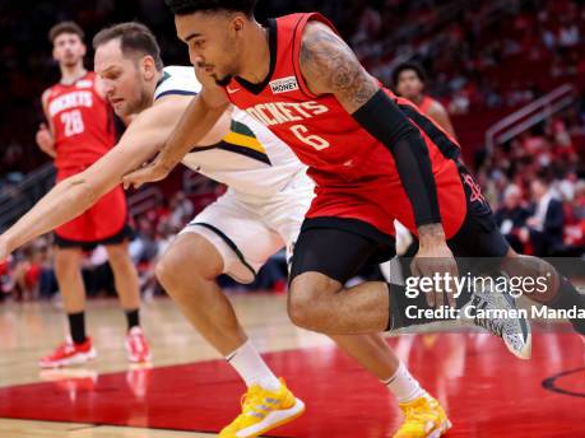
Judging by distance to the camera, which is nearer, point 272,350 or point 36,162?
point 272,350

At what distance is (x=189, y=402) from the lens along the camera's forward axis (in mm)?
5082

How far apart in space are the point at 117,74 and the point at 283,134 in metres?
1.09

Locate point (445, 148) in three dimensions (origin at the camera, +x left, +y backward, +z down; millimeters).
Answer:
(-550, -3758, -254)

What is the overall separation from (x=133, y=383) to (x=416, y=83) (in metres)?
3.15

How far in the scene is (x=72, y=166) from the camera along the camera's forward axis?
7289 millimetres

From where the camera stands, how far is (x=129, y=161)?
3.88m

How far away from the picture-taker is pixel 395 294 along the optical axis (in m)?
3.46

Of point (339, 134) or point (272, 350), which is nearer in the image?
point (339, 134)

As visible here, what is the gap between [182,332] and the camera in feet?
30.7

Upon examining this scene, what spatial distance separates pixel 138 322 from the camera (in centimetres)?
727

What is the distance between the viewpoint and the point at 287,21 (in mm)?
3527

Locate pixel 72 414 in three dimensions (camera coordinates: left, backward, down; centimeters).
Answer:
(103, -492, 91)

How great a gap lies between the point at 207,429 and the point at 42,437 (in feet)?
2.20

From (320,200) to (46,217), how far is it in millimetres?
968

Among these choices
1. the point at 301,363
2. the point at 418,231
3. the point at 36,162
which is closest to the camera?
the point at 418,231

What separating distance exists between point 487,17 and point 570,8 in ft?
8.17

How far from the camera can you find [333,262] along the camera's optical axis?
11.7 feet

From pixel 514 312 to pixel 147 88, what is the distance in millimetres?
1857

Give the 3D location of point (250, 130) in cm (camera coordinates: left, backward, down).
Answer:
(18, -459, -39)

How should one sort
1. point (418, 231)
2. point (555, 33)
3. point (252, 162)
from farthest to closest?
1. point (555, 33)
2. point (252, 162)
3. point (418, 231)

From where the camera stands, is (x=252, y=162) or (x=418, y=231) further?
(x=252, y=162)

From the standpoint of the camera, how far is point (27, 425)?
465 centimetres
